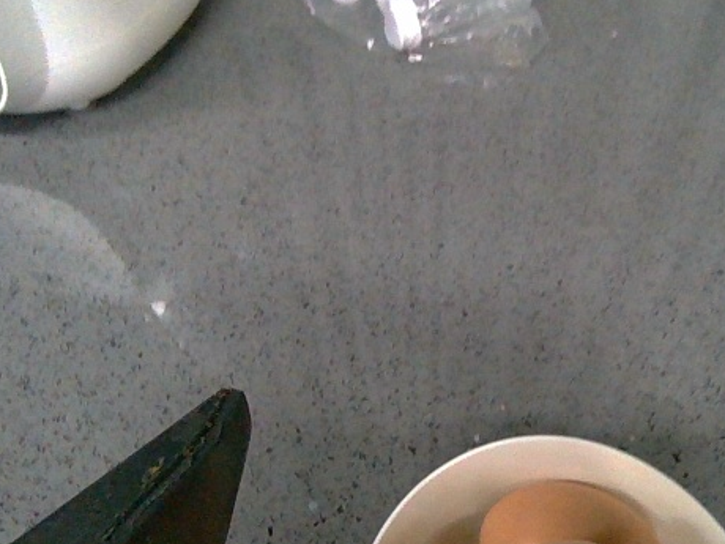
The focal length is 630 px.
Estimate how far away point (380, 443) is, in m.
0.248
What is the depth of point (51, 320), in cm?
28.3
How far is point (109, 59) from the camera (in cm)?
34.9
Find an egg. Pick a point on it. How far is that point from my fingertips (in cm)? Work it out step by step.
Where the fingertips would meet: at (492, 414), depth ≈ 10.0 cm
Egg: at (541, 513), depth ≈ 19.1 cm
Ahead = object depth − fingertip depth = 19.1 − 10.0 = 9.1 cm
Right of the fingertips ≈ 2.2 cm
Down from the fingertips ≈ 5.1 cm
Total distance = √(ahead² + right² + down²) = √(9.1² + 2.2² + 5.1²) = 10.7 cm
